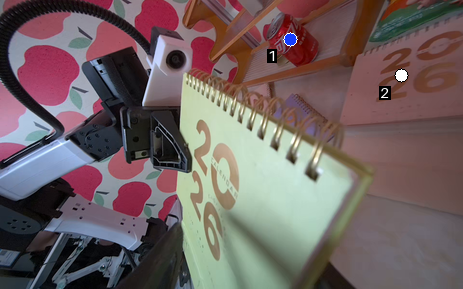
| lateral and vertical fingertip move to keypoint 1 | Right 123 mm; up 114 mm. |
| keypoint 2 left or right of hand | Right. |
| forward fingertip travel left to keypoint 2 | 167 mm. |
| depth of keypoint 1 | 348 mm. |
